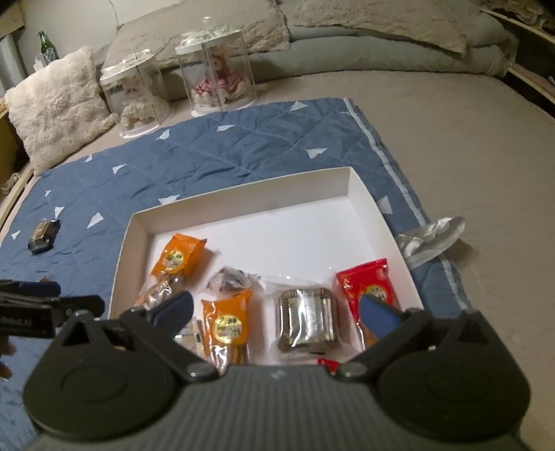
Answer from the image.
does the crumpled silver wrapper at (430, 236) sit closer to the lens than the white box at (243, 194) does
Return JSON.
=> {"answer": true}
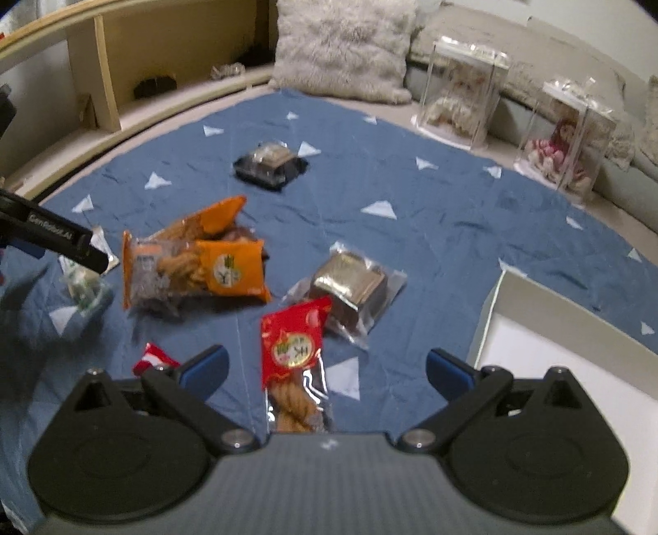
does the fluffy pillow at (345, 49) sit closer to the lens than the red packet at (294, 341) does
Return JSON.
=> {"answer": false}
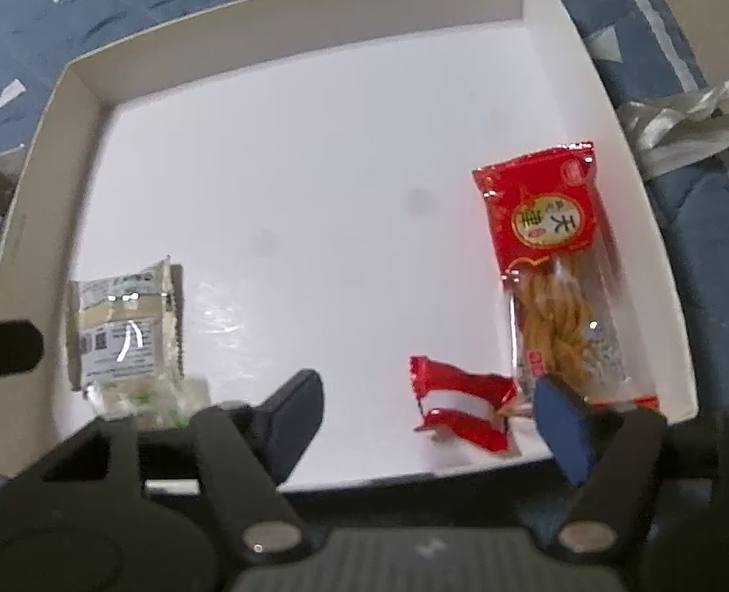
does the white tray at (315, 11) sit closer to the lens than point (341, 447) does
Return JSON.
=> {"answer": false}
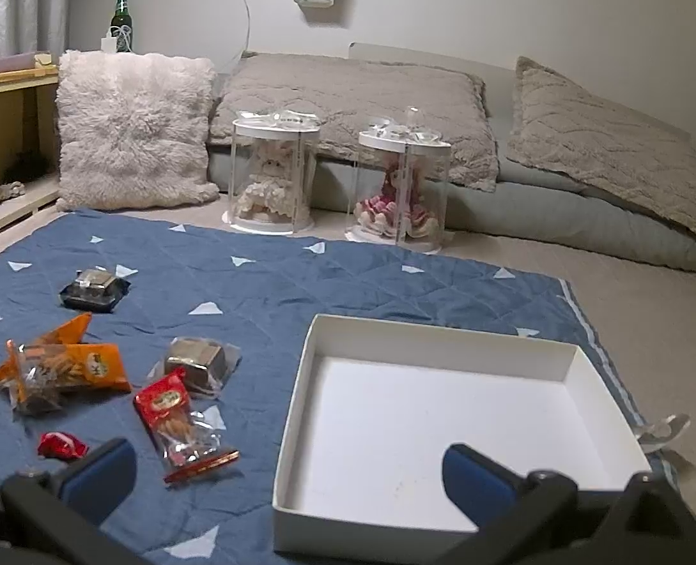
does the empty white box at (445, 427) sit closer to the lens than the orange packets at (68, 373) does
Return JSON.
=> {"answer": false}
